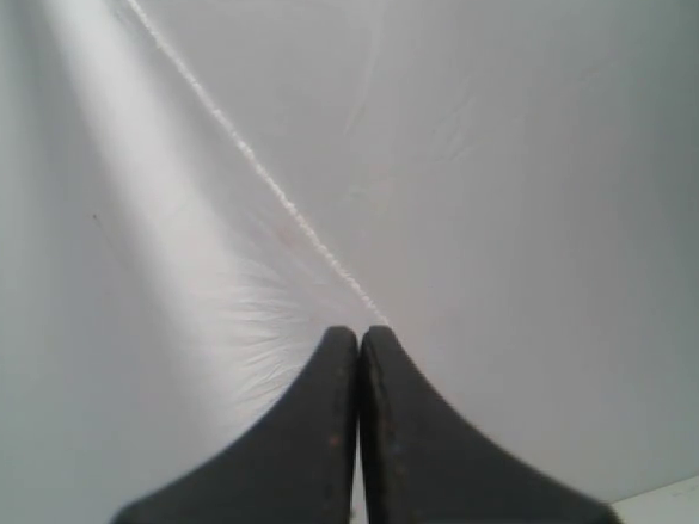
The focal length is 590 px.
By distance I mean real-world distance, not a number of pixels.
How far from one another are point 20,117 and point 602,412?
61.9 cm

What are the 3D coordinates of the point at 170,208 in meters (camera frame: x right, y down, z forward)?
(-0.169, -0.051, 0.555)

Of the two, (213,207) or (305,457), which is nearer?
(305,457)

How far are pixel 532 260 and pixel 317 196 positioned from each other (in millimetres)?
208

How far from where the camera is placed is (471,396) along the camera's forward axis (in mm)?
583

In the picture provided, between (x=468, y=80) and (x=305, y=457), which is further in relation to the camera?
(x=468, y=80)

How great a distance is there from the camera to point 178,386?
1.901ft

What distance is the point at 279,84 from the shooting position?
0.530 m

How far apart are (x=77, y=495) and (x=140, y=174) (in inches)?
13.20

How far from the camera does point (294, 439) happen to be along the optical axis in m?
0.075

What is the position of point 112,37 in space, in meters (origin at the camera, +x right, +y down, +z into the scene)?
(-0.216, -0.206, 0.535)

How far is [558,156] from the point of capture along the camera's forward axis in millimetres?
522

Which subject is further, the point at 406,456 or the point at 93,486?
the point at 93,486

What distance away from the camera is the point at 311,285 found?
1.852ft

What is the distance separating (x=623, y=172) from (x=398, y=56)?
22.3 centimetres

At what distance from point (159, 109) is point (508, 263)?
354 millimetres

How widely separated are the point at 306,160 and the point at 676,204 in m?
0.332

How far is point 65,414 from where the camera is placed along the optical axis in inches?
23.56

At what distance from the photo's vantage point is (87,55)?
0.538 meters

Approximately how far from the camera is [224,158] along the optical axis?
0.547 meters

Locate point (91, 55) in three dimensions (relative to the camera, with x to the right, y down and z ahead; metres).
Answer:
(-0.237, -0.190, 0.538)
